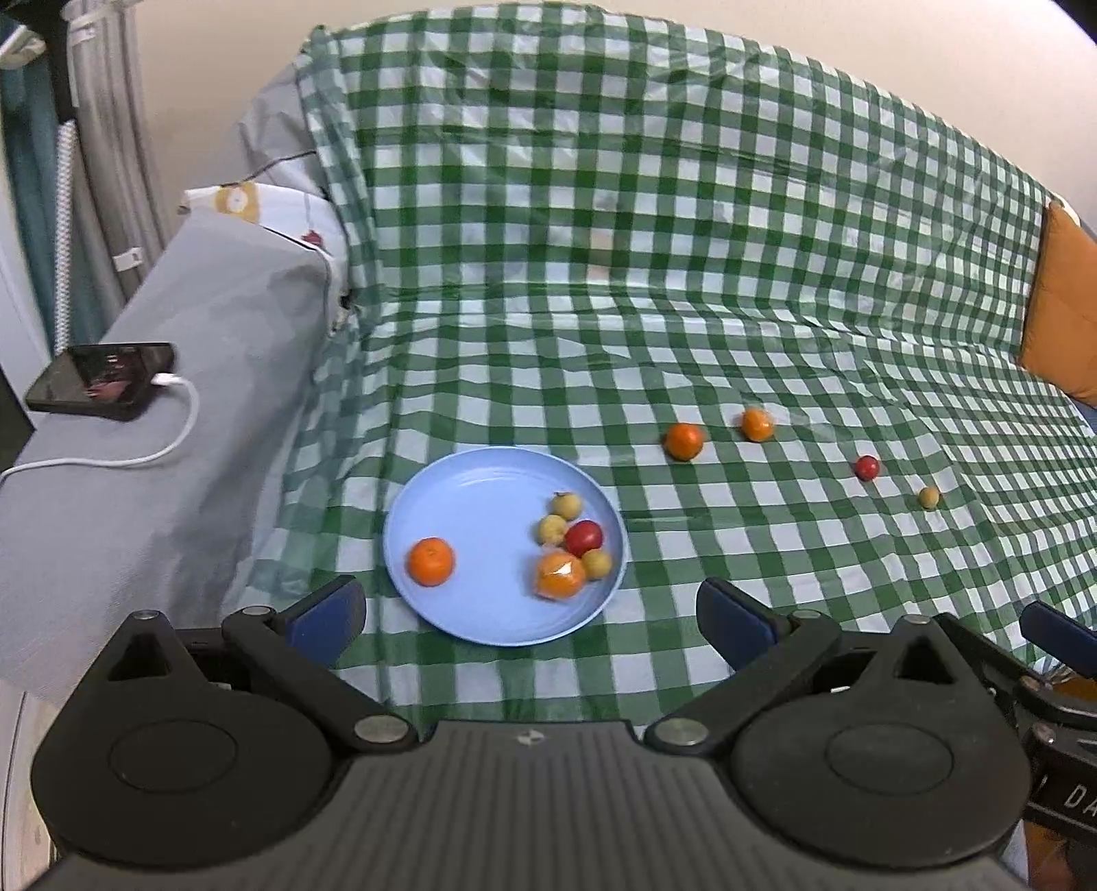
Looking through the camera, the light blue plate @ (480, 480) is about 46.2cm away.
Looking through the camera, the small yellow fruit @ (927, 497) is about 47.2cm away.
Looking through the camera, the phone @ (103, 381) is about 28.0cm away.
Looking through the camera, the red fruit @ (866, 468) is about 49.8cm away.
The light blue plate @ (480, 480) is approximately 19.7cm in width.
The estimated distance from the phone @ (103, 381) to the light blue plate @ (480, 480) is 34.0cm.
